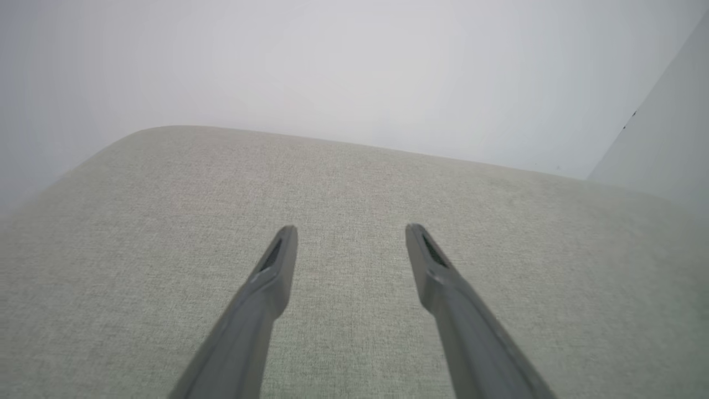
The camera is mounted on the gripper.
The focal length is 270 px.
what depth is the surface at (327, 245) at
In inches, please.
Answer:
10.0 in.
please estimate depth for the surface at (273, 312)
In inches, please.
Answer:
3.1 in.
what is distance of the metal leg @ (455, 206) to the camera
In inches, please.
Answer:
Not in this picture.
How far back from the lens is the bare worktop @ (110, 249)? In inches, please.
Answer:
8.8 in.
